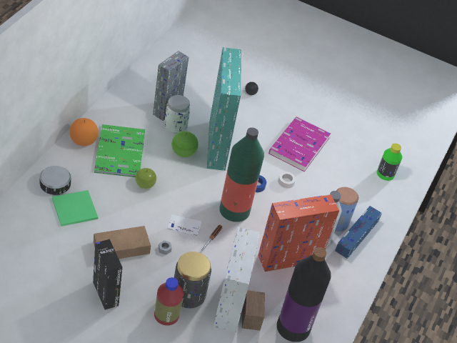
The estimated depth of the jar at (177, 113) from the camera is 2.63 metres.
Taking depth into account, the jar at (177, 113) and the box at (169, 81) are 0.10 metres apart.
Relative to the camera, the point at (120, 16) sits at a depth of 2.62 metres.
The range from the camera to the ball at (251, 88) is 2.83 metres.
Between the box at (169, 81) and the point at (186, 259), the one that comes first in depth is the point at (186, 259).
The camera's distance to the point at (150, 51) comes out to 2.94 metres.
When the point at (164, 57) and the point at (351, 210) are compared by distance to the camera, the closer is the point at (351, 210).
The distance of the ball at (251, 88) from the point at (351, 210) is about 0.59 metres.
